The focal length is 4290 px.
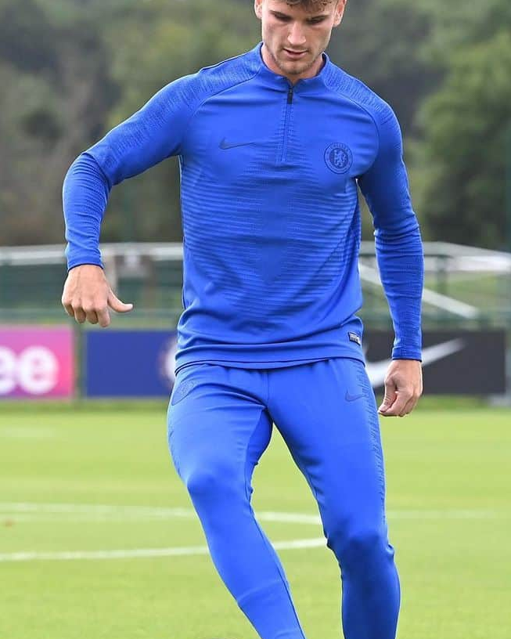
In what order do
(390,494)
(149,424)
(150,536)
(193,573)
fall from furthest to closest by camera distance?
(149,424)
(390,494)
(150,536)
(193,573)

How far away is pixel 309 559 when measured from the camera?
25785 millimetres

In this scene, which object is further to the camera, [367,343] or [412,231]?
[367,343]

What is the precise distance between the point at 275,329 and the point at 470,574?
12087 millimetres

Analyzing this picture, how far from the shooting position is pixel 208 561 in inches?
1009

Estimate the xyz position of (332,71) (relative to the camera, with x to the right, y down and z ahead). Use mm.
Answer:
(228, -727, 12598)

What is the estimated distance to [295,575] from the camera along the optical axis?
2394cm

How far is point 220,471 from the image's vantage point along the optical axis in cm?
1194

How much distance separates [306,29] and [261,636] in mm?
1696

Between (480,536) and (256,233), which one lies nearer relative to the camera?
(256,233)

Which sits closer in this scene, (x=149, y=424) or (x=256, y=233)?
(x=256, y=233)

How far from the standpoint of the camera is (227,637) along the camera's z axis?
722 inches

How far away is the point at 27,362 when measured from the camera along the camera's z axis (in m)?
70.3

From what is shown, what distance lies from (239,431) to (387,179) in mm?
1044

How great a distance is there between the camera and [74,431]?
59.0 m

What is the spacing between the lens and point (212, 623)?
19415 millimetres

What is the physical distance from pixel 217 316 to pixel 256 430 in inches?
14.1

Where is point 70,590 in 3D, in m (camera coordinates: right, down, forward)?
(-0.97, 1.42, 22.47)

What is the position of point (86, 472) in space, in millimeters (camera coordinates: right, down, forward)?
(-1683, 1523, 42695)

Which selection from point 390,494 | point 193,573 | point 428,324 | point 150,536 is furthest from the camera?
point 428,324

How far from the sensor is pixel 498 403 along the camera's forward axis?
7239cm

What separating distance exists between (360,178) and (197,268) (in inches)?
24.2

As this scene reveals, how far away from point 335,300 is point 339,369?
237 millimetres
